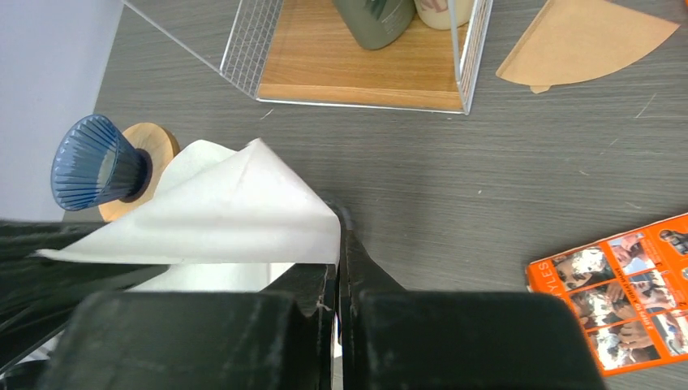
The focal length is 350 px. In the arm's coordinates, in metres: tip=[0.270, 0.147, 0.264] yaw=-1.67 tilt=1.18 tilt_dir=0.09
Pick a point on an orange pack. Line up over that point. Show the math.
Orange pack: pixel (617, 278)
Where the gripper would land: (440, 267)
Offset right in the picture ≈ 0.149 m
Offset up in the picture ≈ -0.012 m
Picture right, in the arm's axes = (cos(yaw), sin(yaw)) = (cos(-1.67), sin(-1.67)) = (-0.099, -0.995)
Picture up, in the arm's axes = (-sin(yaw), cos(yaw)) = (0.995, -0.099)
Move = offset right × picture right + offset up × picture up = 0.149 × (-0.099, -0.995) + (-0.012) × (0.995, -0.099) = (-0.027, -0.147) m
New position = tip + move = (0.270, 0.147) + (-0.027, -0.147) = (0.243, 0.000) m
Distance to move = √((-0.027)² + (-0.147)²) = 0.149 m
Lined up already (within 0.02 m)? 0.149 ≥ 0.02, so no
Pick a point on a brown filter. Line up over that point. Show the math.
Brown filter: pixel (586, 36)
Where the gripper would land: (440, 267)
Offset right in the picture ≈ 0.162 m
Offset up in the picture ≈ 0.228 m
Picture right, in the arm's axes = (cos(yaw), sin(yaw)) = (cos(-1.67), sin(-1.67)) = (-0.099, -0.995)
Picture up, in the arm's axes = (-sin(yaw), cos(yaw)) = (0.995, -0.099)
Move = offset right × picture right + offset up × picture up = 0.162 × (-0.099, -0.995) + 0.228 × (0.995, -0.099) = (0.211, -0.184) m
New position = tip + move = (0.270, 0.147) + (0.211, -0.184) = (0.481, -0.037) m
Distance to move = √(0.211² + (-0.184)²) = 0.280 m
Lined up already (within 0.02 m)? 0.280 ≥ 0.02, so no
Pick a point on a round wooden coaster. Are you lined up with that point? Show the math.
Round wooden coaster: pixel (147, 136)
Where the gripper would land: (440, 267)
Offset right in the picture ≈ -0.276 m
Offset up in the picture ≈ 0.135 m
Picture right, in the arm's axes = (cos(yaw), sin(yaw)) = (cos(-1.67), sin(-1.67)) = (-0.099, -0.995)
Picture up, in the arm's axes = (-sin(yaw), cos(yaw)) = (0.995, -0.099)
Move = offset right × picture right + offset up × picture up = -0.276 × (-0.099, -0.995) + 0.135 × (0.995, -0.099) = (0.162, 0.261) m
New position = tip + move = (0.270, 0.147) + (0.162, 0.261) = (0.432, 0.408) m
Distance to move = √(0.162² + 0.261²) = 0.307 m
Lined up (within 0.02 m)? 0.307 ≥ 0.02, so no
